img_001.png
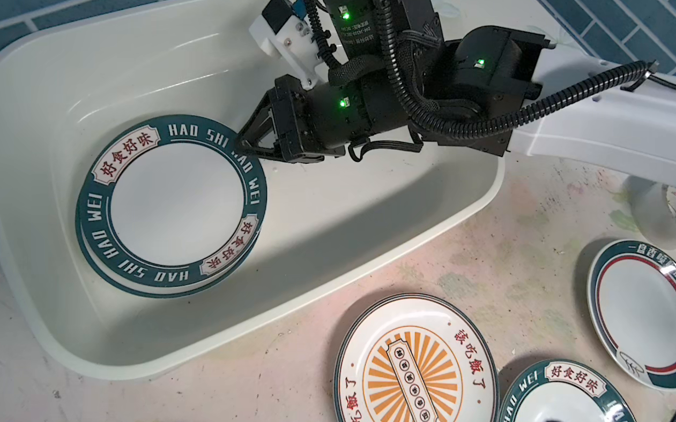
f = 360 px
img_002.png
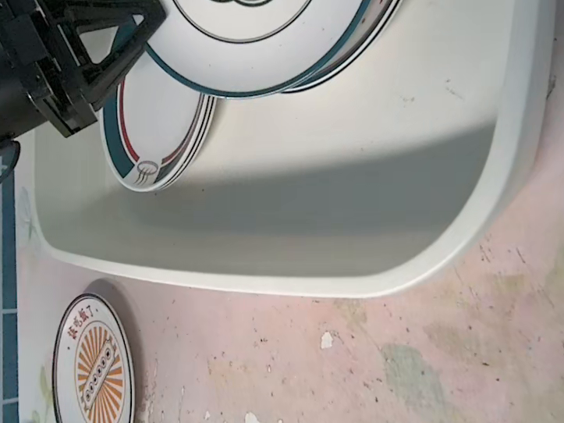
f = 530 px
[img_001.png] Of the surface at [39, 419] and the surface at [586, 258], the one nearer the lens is the surface at [39, 419].
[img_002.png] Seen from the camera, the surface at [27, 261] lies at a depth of 0.724 m.
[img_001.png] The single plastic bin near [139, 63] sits 0.423 m from the camera.
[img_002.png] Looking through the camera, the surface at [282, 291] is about 0.270 m away.
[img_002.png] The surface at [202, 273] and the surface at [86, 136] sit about 0.285 m from each other.
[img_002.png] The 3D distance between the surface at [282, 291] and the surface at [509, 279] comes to 0.121 m.
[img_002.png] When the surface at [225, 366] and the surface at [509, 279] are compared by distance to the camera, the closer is the surface at [509, 279].
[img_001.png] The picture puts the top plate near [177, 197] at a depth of 0.410 m.
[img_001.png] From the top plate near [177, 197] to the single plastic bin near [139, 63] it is 0.147 m.
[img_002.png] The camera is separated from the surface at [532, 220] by 0.282 m.
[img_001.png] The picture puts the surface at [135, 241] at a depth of 0.385 m.
